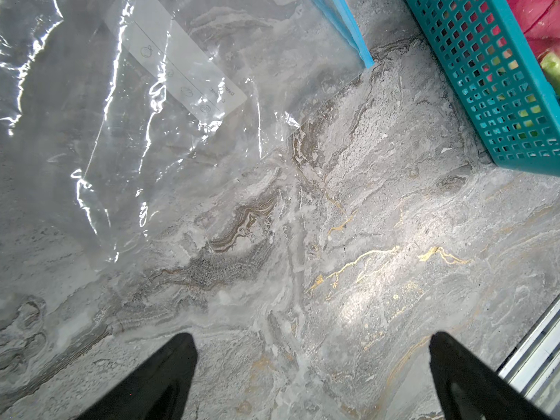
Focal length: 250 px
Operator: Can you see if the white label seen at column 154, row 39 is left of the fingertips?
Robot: Yes.
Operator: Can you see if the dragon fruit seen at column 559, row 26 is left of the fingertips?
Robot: No.
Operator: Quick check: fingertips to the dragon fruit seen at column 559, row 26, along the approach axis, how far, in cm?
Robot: About 21.6 cm along the axis.
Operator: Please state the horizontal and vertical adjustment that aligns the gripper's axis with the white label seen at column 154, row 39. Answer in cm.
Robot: It's 15.7 cm to the left and 11.8 cm up.
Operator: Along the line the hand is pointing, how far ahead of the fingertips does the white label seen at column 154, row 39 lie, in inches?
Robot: Close to 8.8 in.
